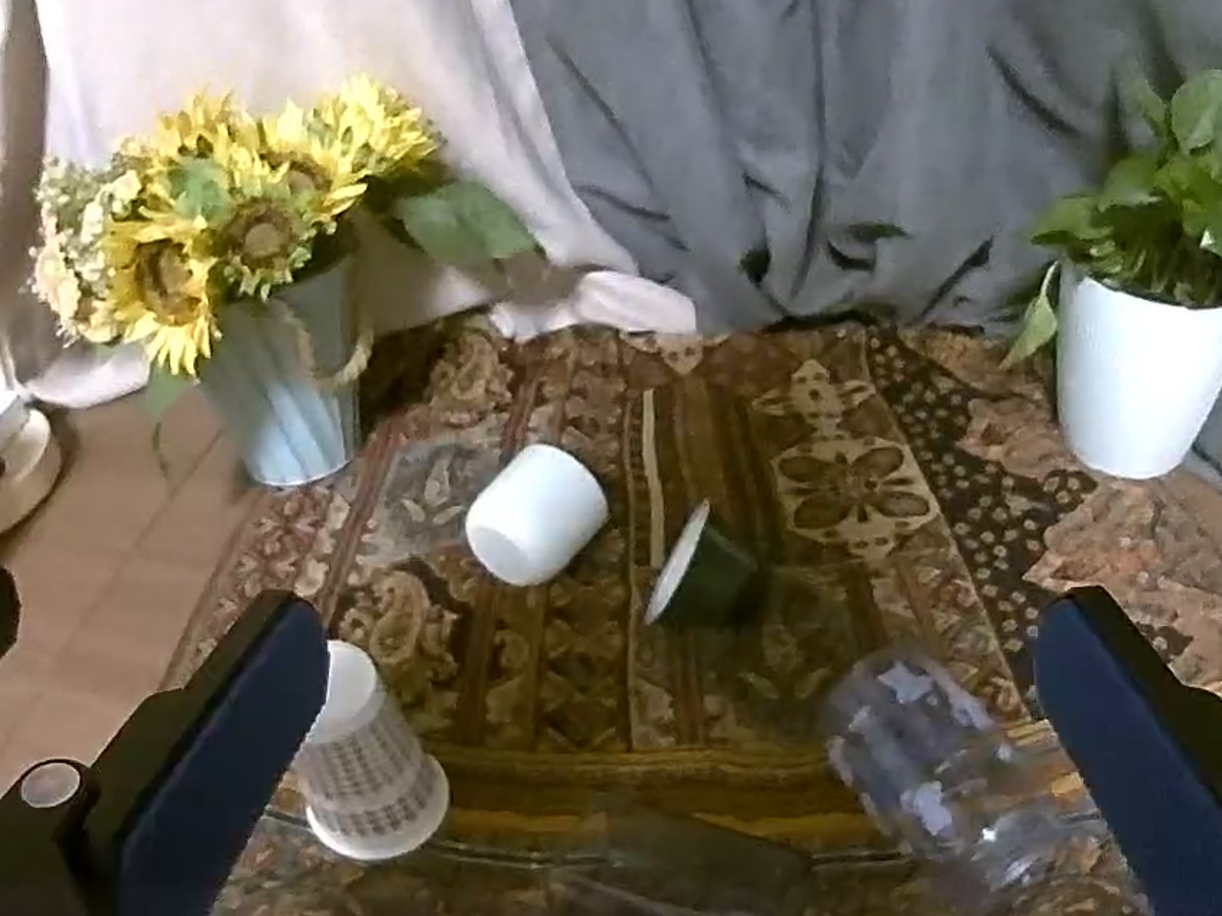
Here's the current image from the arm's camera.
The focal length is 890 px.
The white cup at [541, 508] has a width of 0.083 metres.
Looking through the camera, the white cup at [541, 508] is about 0.496 metres away.
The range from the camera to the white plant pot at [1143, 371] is 0.516 metres.
